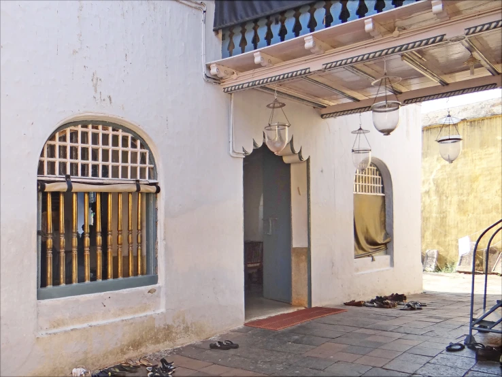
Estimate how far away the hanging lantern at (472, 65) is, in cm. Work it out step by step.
Edge pixels: (479, 61), (469, 74)
True size ≈ 19.9 cm
Apparent size = sqrt((479 - 469)^2 + (74 - 61)^2) = 16 px
Focal length ≈ 470 px
Distance = focal length * true size / apparent size = 470 * 19.9 / 16 = 584.6 cm
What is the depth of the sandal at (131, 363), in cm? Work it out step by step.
Edge pixels: (122, 363), (140, 365)
True size ≈ 18.4 cm
Apparent size = sqrt((140 - 122)^2 + (365 - 363)^2) = 18 px
Distance = focal length * true size / apparent size = 470 * 18.4 / 18 = 480.4 cm
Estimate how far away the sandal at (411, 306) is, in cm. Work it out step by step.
Edge pixels: (400, 308), (422, 308)
True size ≈ 37.4 cm
Apparent size = 422 - 400 = 22 px
Distance = focal length * true size / apparent size = 470 * 37.4 / 22 = 799.0 cm
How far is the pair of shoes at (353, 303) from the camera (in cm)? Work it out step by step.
Edge pixels: (343, 302), (364, 304)
True size ≈ 36.6 cm
Apparent size = sqrt((364 - 343)^2 + (304 - 302)^2) = 21 px
Distance = focal length * true size / apparent size = 470 * 36.6 / 21 = 819.1 cm
